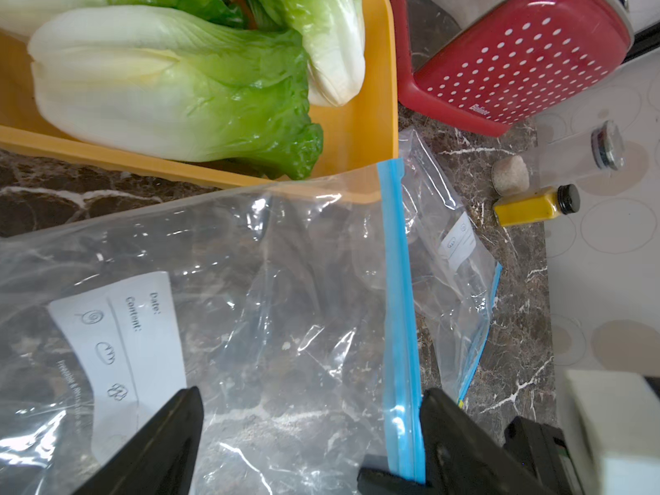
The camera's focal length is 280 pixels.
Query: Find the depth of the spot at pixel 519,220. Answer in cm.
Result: Approximately 50 cm.
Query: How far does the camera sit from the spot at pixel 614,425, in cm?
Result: Approximately 9 cm.
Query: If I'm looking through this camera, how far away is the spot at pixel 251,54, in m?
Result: Approximately 0.19 m.
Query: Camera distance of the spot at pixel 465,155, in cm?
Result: Approximately 50 cm.
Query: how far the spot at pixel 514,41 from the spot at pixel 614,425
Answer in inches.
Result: Approximately 14 in.
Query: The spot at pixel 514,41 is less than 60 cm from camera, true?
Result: Yes.
